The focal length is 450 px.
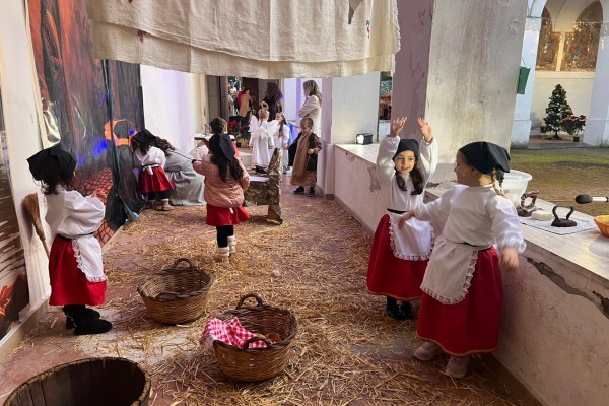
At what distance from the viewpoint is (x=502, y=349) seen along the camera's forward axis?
9.74 ft

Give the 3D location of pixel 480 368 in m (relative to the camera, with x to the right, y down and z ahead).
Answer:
(1.22, 1.15, 3.12)

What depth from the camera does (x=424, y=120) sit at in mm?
3898

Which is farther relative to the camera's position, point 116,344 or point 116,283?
point 116,283

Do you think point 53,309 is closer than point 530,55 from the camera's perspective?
Yes

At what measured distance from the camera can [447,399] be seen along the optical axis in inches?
109

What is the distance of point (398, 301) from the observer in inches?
160

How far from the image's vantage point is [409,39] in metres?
4.19

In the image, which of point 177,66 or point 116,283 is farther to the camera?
point 116,283

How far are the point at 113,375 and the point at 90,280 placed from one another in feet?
4.24

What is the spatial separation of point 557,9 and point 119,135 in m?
19.2

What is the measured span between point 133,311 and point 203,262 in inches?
50.2

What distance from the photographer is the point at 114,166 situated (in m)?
6.08

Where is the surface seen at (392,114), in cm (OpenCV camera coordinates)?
(89, -90, 459)

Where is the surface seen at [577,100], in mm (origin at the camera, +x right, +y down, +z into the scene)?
(11544, -4321, 19109)

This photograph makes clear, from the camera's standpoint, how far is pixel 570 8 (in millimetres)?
18547

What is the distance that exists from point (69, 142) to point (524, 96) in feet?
51.5

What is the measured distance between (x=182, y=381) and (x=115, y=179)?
395 centimetres

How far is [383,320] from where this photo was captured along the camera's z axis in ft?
12.4

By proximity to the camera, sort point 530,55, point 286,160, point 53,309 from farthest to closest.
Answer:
1. point 530,55
2. point 286,160
3. point 53,309

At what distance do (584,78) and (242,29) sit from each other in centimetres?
2104

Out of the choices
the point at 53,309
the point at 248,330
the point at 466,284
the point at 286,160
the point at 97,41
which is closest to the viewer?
the point at 97,41

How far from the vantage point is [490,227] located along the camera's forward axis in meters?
2.78
